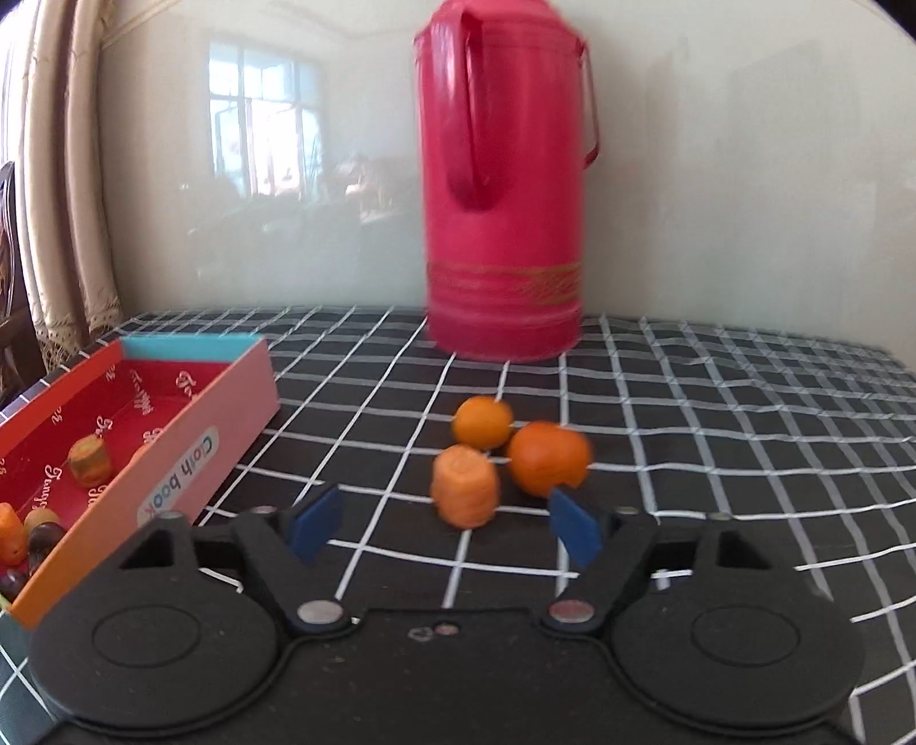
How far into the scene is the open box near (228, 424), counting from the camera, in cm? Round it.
22 cm
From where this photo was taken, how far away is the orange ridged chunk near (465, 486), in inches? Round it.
7 in
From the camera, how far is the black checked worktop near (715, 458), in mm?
219 mm
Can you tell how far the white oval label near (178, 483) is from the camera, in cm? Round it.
18 cm
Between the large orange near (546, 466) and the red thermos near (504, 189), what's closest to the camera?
the large orange
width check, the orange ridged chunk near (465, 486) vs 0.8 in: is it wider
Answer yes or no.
yes
